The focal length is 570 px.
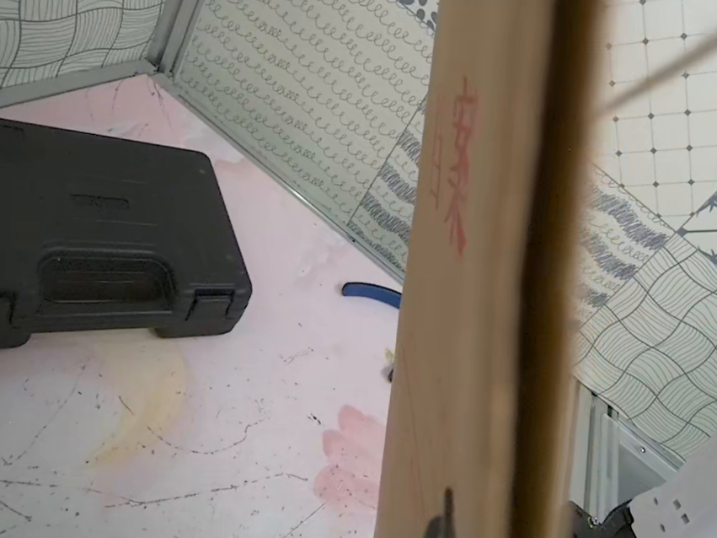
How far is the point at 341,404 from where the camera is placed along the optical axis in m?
0.591

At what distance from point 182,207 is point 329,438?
245 mm

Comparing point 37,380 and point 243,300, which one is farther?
point 243,300

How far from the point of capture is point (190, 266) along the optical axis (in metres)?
0.526

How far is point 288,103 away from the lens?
823 mm

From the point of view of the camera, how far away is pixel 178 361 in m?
0.541

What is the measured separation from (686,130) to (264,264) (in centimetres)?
51.0

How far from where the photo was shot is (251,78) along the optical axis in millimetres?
832

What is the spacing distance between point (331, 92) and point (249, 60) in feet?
0.415

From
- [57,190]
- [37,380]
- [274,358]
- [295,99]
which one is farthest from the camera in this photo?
[295,99]

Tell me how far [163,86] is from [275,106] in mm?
145

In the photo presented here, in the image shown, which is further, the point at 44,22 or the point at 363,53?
the point at 363,53

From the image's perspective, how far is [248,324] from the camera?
0.601 metres

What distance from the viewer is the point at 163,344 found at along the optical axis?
54.6cm

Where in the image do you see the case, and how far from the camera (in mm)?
(55, 234), 484 mm

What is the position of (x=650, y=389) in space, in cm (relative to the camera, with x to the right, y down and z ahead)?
(42.2, 16.3, 77.2)

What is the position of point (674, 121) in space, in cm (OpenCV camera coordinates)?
(37.1, -16.3, 60.6)

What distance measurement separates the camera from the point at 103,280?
1.675 feet
